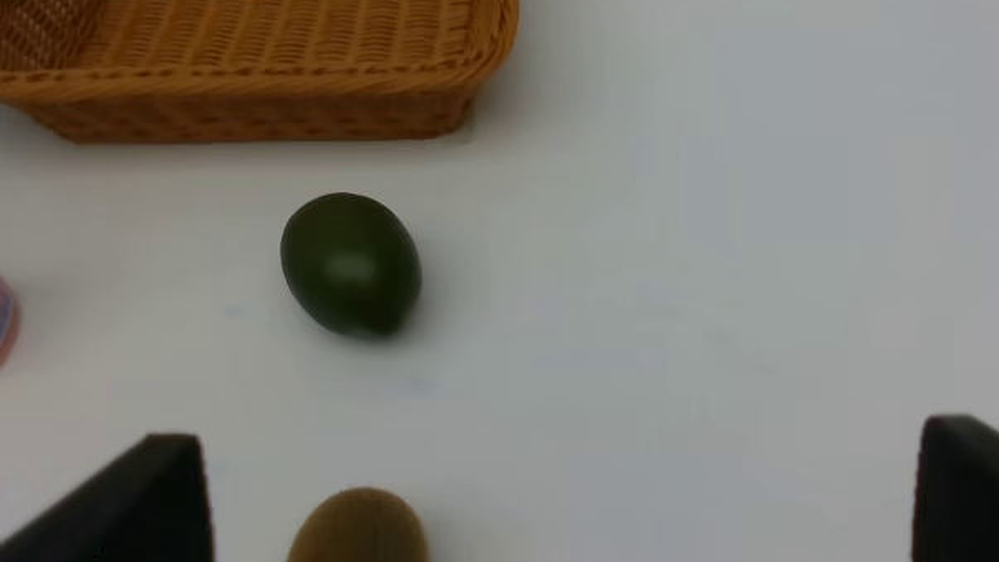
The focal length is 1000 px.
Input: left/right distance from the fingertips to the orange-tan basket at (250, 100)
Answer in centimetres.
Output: About 14.6 cm to the left.
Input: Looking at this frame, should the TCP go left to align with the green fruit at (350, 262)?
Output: Yes.
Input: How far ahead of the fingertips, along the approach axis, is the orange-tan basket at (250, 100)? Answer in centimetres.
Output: Approx. 40.3 cm.
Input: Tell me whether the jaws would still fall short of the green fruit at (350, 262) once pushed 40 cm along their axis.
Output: No.
